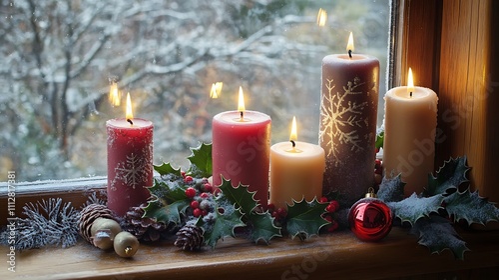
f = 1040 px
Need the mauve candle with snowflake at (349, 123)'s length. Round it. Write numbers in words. Twenty centimetres
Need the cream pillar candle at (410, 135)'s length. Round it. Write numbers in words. Fifteen centimetres
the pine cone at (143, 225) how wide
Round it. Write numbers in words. Four centimetres
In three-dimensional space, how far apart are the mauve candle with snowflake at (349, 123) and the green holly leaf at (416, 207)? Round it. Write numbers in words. Thirteen centimetres
